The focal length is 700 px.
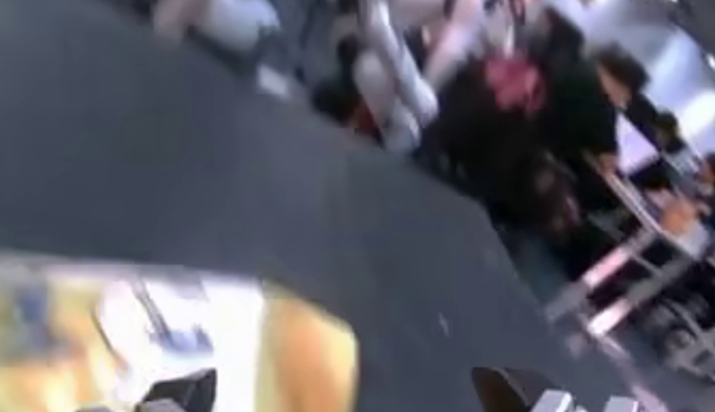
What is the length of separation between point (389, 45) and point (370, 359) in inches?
57.77

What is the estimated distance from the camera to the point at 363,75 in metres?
2.206

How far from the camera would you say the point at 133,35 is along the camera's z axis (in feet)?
1.818

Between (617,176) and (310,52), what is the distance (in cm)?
178.4

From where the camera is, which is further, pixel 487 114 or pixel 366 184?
pixel 487 114

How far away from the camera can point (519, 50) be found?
3278mm

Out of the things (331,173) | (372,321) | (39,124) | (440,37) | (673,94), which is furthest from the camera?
(673,94)

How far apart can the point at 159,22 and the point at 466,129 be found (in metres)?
2.092

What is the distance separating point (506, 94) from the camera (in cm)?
332.3

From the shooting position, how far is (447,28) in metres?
2.093

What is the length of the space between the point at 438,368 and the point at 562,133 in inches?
125.23

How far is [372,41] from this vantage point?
1.839 meters

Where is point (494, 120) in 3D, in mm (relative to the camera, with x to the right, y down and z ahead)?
(645, -406, 3383)

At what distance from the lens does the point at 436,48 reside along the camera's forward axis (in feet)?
6.940

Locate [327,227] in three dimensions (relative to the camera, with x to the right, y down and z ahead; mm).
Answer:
(-25, 17, 571)

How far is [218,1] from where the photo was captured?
285.3cm

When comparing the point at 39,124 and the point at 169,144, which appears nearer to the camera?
the point at 39,124

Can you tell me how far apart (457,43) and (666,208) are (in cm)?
210.8

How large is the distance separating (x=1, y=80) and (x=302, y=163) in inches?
11.06

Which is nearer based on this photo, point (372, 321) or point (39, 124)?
point (39, 124)

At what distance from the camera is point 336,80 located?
2.405m

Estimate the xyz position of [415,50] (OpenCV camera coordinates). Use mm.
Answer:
(173, -477, 2170)

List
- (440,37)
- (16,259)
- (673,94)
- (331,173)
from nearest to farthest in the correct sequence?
(16,259)
(331,173)
(440,37)
(673,94)
